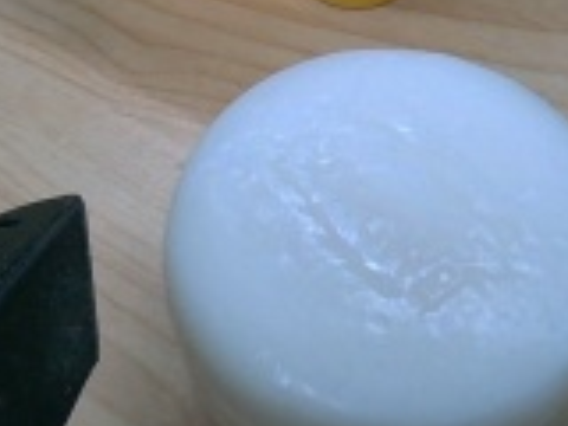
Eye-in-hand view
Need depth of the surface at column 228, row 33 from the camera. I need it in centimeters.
17.4 cm
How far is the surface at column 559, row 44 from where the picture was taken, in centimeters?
16.4 cm
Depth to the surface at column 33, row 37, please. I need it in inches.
7.0 in
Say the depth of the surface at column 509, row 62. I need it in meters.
0.163 m
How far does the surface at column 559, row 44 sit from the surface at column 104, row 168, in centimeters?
10.0 cm
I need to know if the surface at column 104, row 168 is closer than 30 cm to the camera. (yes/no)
Yes
